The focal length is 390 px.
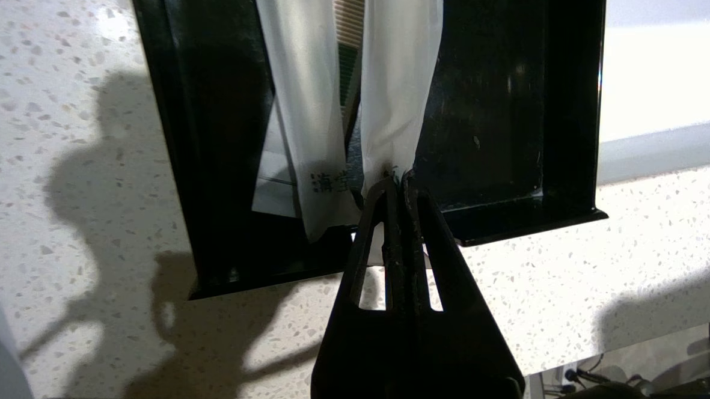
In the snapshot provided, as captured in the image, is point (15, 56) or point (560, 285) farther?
point (560, 285)

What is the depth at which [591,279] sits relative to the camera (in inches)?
10.75

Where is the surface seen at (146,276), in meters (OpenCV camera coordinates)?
(-0.112, 0.041, 0.211)

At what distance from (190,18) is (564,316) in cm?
29.8

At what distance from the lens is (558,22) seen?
0.220 meters

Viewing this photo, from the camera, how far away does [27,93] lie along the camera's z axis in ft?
0.609

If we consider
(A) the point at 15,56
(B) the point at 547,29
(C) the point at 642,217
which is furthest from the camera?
(C) the point at 642,217

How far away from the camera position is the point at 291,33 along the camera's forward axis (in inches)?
6.98

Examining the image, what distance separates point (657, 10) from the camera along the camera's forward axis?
9.96 inches

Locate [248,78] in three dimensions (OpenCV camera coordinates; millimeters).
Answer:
(-53, -61, 198)

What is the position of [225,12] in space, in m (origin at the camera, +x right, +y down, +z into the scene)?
(-0.062, -0.091, 0.192)

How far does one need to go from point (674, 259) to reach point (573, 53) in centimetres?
19.1

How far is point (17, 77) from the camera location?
0.184 metres

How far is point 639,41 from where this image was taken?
0.254 m

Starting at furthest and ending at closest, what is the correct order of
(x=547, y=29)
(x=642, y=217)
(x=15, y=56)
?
1. (x=642, y=217)
2. (x=547, y=29)
3. (x=15, y=56)

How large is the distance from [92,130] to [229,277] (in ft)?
0.321

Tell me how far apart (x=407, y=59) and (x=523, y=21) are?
11.4cm

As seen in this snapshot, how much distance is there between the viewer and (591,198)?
0.212m

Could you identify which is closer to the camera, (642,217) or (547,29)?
(547,29)

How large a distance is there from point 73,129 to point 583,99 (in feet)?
0.867

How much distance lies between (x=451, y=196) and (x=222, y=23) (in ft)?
0.505

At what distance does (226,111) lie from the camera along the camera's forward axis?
199 mm

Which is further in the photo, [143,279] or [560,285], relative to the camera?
[560,285]
